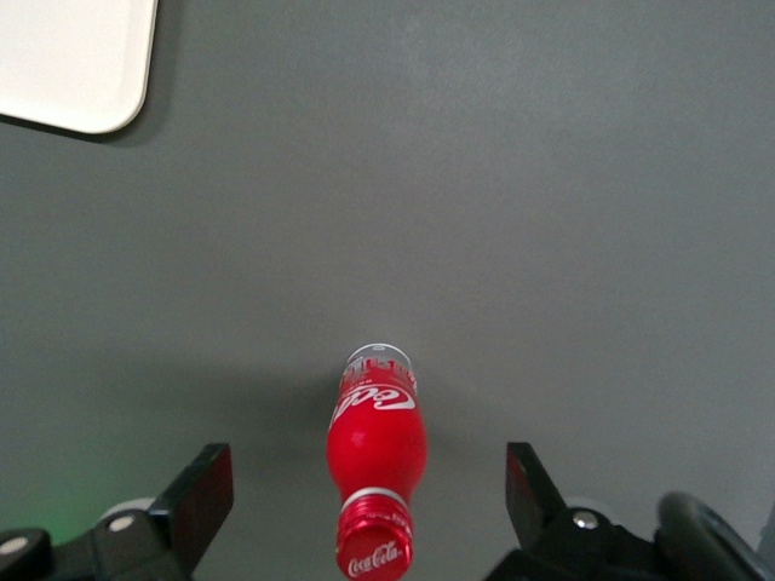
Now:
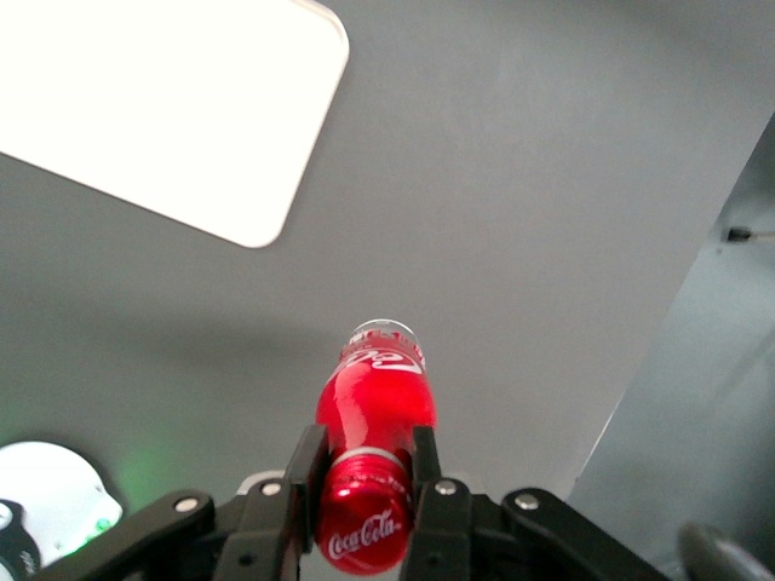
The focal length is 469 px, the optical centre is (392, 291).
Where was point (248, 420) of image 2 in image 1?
[168, 431]
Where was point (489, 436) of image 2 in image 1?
[601, 404]
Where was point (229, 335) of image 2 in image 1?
[102, 285]
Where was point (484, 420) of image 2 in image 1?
[586, 376]
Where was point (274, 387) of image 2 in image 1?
[198, 367]
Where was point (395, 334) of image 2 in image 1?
moved
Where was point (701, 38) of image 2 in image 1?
out of view
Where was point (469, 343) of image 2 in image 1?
[528, 233]
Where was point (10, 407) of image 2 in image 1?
out of view
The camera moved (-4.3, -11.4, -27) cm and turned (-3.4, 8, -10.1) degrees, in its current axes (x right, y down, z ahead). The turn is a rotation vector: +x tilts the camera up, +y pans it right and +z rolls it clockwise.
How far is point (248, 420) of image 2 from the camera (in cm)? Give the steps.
Same point in image 1: (168, 431)
Lens distortion: small
With the camera's turn undone = (168, 431) rotated by (3.4, -8, 10.1) degrees = (64, 362)
Disparity in x = 64 - 248 = -184 px
Pixels from centre = 64 - 392 = -328 px
Depth = (focal length · move right - pixels from centre · move ahead) / disparity = (469 · (-4.3) - (-328) · (-27)) / (-184) = (-2016.7 - 8856) / (-184) = -10872.7 / (-184) = 59.1 cm
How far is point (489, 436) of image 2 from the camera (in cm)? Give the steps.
Same point in image 1: (601, 404)
Lens distortion: small
With the camera's turn undone = (601, 404) rotated by (3.4, -8, 10.1) degrees = (506, 398)
Disparity in y = 398 - 436 = -38 px
Pixels from centre = 398 - 291 = 107 px
Depth = (focal length · move down - pixels from centre · move ahead) / disparity = (469 · (-11.4) - 107 · (-27)) / (-38) = (-5346.6 - (-2889)) / (-38) = -2457.6 / (-38) = 64.7 cm
